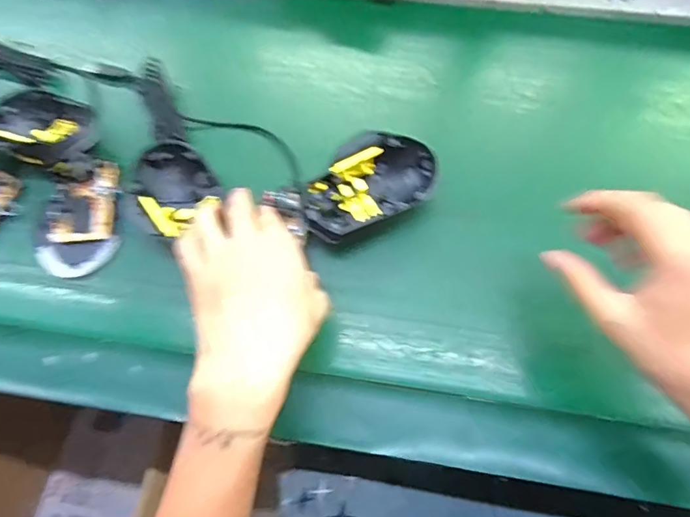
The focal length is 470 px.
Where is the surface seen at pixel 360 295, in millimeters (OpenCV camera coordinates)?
(13, 31, 394)

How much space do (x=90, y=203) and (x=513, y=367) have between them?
0.382 meters

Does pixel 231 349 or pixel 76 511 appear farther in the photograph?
pixel 76 511

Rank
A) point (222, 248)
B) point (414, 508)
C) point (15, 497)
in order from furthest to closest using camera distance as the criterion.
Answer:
point (15, 497) > point (414, 508) > point (222, 248)

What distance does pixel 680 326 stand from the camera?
0.252 metres

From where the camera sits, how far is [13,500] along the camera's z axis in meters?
0.856

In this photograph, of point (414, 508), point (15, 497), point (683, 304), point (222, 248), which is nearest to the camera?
point (683, 304)

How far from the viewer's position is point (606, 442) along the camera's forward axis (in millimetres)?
346

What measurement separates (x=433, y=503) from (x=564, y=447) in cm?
14.5

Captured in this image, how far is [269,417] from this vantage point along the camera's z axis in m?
0.269

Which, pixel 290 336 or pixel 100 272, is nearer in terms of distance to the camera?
pixel 290 336

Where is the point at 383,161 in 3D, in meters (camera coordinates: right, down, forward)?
(0.034, -0.085, 0.415)

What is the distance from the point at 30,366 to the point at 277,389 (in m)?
0.230

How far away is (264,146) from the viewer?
1.434 ft

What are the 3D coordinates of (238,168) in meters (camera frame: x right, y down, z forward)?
(-0.095, -0.080, 0.424)

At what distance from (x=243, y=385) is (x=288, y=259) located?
8.6 cm

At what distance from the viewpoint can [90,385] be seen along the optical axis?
369 mm

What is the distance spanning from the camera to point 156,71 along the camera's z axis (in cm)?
46.1

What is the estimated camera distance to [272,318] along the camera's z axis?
0.289 meters

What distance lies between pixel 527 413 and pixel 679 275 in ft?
0.491

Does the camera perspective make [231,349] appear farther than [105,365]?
No

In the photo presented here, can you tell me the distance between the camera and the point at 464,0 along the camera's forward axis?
0.505 m

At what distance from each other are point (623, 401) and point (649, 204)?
0.559 feet
